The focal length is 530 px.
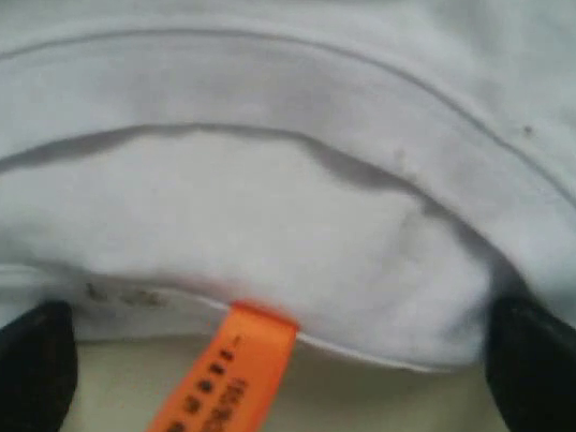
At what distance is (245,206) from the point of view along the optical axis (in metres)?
0.108

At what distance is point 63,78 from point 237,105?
3.5 centimetres

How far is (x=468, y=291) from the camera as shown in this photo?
114 millimetres

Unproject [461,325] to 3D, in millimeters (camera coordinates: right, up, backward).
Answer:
(37, -23, -116)

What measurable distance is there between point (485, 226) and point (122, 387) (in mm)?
93

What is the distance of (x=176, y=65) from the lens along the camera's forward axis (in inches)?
4.06

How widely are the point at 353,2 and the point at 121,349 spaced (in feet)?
0.309

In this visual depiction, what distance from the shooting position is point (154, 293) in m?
0.111

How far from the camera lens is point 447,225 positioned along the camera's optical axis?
11.3 cm

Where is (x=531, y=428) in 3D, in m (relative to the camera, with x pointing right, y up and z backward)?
(0.047, -0.041, -0.105)

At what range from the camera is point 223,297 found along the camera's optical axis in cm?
10.9

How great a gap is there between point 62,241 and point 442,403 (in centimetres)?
9.7

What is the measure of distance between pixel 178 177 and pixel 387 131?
4.3 cm

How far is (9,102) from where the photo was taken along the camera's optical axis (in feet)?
0.344

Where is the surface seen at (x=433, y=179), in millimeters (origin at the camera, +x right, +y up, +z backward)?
(30, 7, -108)

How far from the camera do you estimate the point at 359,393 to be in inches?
5.27

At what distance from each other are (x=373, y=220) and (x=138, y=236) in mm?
48

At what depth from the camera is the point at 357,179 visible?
0.359 ft
